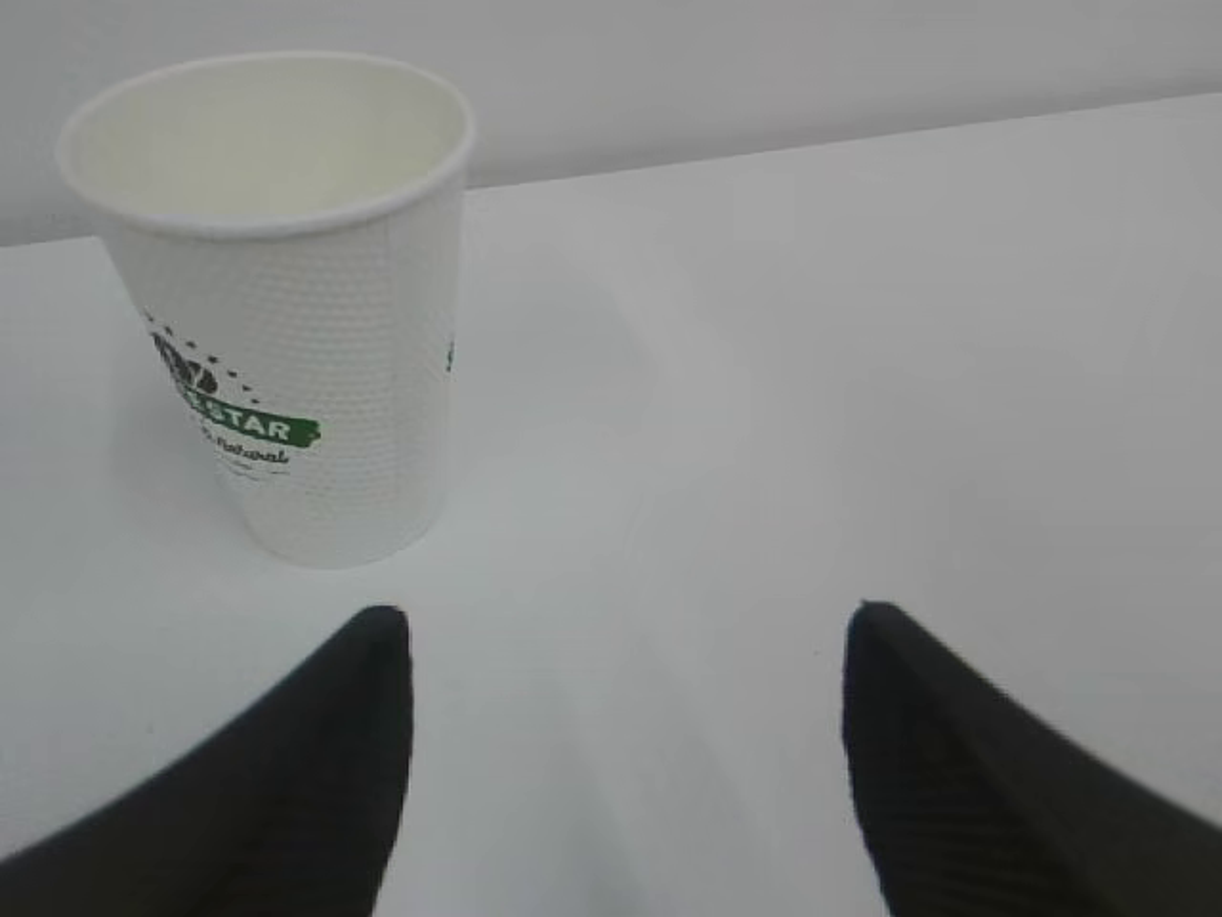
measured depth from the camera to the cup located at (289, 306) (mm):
193
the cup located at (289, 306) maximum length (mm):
115
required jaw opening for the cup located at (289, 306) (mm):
76
